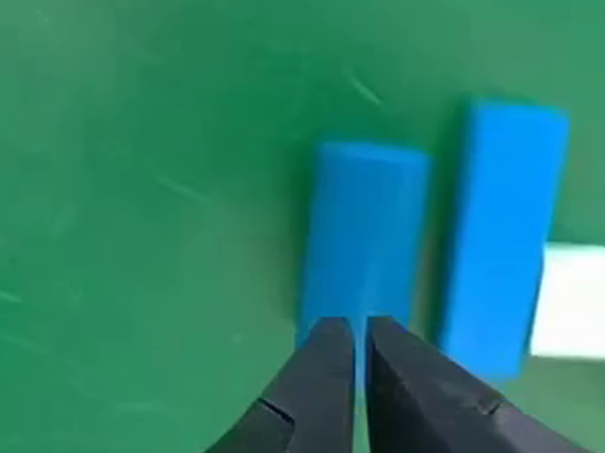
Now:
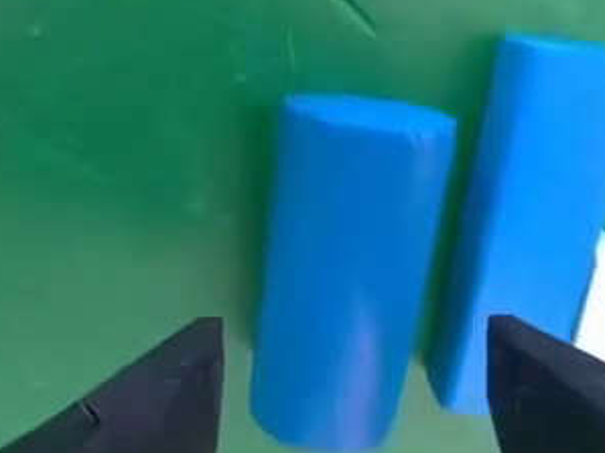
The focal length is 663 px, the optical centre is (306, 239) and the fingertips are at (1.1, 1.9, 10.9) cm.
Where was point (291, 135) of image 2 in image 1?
[325, 168]
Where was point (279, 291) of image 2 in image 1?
[315, 266]
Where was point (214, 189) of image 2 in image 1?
[273, 202]
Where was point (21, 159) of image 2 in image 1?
[148, 185]
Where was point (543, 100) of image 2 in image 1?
[494, 147]
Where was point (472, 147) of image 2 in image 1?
[453, 175]
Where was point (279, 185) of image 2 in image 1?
[315, 195]
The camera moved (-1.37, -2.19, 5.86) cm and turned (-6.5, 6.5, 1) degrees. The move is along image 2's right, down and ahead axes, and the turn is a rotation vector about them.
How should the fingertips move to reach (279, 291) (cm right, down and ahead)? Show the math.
Match in image 1: (315, 266)
Lens distortion: small
With the camera's turn undone = (315, 266) rotated by (6.5, -6.5, -1) degrees = (239, 191)
Shift in y = 191 - 291 = -100 px
Pixels from centre = 191 - 239 = -48 px
Depth = (focal length × move down - pixels from centre × move ahead) / shift = (663 × (-2.19) - (-48) × 5.86) / (-100) = (-1451.97 - (-281.28)) / (-100) = -1170.69 / (-100) = 11.7 cm
Right of the camera = (x - centre x) × depth / focal length = (279 - 306) × 11.7 / 663 = -0.5 cm
Down from the camera = (y - centre y) × depth / focal length = (291 - 239) × 11.7 / 663 = 0.9 cm
Offset = (right, down, depth) - fingertips = (-0.5, 0.9, 11.7) - (1.1, 1.9, 10.9) = (-1.6, -1.0, 0.8) cm
Would closing now pinch that exact spot? maybe
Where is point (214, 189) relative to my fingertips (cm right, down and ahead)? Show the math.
Match in image 1: (273, 202)
Lens distortion: small
With the camera's turn undone = (273, 202) rotated by (6.5, -6.5, -1) degrees = (195, 126)
Shift in y = 126 - 189 = -63 px
Pixels from centre = 126 - 239 = -113 px
Depth = (focal length × move down - pixels from centre × move ahead) / shift = (663 × (-2.19) - (-113) × 5.86) / (-63) = (-1451.97 - (-662.18)) / (-63) = -789.79 / (-63) = 12.5 cm
Right of the camera = (x - centre x) × depth / focal length = (214 - 306) × 12.5 / 663 = -1.7 cm
Down from the camera = (y - centre y) × depth / focal length = (189 - 239) × 12.5 / 663 = -0.9 cm
Offset = (right, down, depth) - fingertips = (-1.7, -0.9, 12.5) - (1.1, 1.9, 10.9) = (-2.8, -2.8, 1.6) cm
Would closing now pinch that exact spot? no
